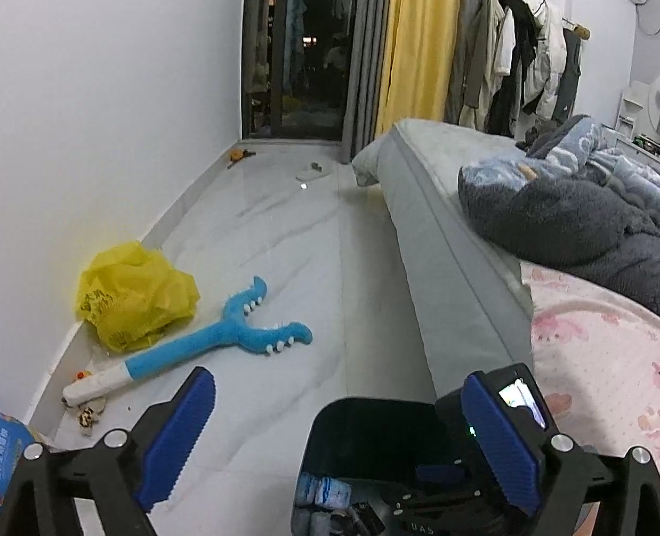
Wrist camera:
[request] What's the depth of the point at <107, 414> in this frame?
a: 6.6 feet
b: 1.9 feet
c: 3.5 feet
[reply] b
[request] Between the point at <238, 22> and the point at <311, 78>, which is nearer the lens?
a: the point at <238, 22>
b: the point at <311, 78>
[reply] a
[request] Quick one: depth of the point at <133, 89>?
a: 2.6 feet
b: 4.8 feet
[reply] a
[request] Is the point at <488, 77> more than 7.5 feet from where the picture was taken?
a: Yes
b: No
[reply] b
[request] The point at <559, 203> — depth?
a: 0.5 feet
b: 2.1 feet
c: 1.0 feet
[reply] c
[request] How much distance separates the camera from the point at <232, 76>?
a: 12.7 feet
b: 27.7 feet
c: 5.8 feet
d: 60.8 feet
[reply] c
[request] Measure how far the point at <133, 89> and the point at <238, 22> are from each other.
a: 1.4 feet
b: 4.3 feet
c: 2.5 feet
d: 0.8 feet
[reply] b
